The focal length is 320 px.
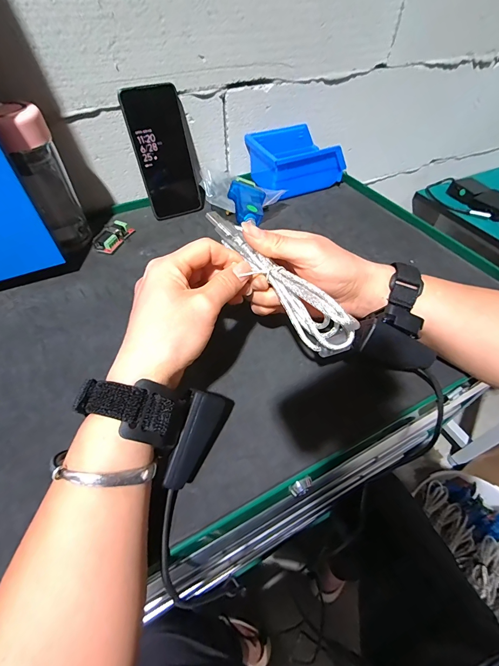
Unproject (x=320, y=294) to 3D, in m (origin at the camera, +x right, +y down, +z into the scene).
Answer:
(0.056, -0.030, 0.247)

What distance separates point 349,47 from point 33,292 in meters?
0.592

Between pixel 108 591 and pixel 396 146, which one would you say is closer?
pixel 108 591

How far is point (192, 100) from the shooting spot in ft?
1.473

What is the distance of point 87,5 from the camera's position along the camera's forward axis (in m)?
0.345

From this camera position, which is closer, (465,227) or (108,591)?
(108,591)

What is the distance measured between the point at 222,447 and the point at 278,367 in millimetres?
95

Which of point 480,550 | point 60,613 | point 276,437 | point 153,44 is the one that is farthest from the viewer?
point 480,550

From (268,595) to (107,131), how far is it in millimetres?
1149

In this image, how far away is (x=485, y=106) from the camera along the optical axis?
72.5 cm

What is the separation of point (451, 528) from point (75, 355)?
869 mm

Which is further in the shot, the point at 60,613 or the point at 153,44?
the point at 153,44

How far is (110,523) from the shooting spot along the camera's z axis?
0.556 ft

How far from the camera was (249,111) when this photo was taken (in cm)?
49.4

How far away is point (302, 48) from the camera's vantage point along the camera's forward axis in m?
0.473

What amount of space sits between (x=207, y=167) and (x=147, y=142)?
104 millimetres

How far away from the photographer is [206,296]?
8.39 inches

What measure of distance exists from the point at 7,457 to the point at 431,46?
93.1cm

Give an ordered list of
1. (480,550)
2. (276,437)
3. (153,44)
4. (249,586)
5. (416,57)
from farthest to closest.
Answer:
(249,586), (480,550), (416,57), (153,44), (276,437)

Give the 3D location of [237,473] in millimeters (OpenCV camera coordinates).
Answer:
(-10, 111, 248)

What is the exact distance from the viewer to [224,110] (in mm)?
479

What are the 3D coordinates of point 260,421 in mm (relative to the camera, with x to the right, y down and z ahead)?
(9, 77, 276)

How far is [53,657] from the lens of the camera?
14.7 cm
